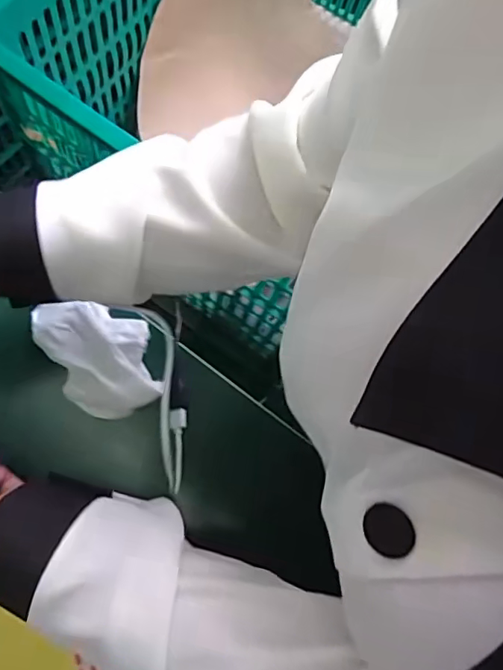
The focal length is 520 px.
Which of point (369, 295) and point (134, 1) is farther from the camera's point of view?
point (134, 1)

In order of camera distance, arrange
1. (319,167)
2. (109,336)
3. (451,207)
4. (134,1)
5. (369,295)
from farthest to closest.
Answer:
(134,1) > (109,336) > (319,167) > (369,295) > (451,207)

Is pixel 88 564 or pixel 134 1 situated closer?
pixel 88 564

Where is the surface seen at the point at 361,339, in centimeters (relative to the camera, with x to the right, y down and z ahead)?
(3.8, 0.1, 20.2)

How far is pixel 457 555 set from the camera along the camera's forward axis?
189 mm

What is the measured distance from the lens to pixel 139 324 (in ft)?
1.436

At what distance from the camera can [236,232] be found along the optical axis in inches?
11.49

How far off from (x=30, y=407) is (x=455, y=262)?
0.405 m

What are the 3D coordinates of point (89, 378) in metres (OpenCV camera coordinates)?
(-0.138, 0.035, 0.421)

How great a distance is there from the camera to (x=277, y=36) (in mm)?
925

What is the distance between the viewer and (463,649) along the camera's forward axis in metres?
0.176

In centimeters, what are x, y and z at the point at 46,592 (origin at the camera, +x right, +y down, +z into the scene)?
(-11.3, 13.9, 27.4)

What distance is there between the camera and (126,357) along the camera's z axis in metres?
0.424

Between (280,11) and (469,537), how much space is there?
0.952 meters

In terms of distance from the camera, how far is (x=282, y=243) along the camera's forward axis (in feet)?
0.972

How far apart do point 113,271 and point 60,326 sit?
13.9 cm

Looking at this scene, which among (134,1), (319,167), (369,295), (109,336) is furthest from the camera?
(134,1)

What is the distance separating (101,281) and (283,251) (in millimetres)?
111

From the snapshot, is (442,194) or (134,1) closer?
(442,194)

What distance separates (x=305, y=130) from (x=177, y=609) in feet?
0.819

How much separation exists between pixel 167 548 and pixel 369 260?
20.3cm

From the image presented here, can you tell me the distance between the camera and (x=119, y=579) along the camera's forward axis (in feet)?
0.908

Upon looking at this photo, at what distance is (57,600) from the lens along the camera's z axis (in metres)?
0.274
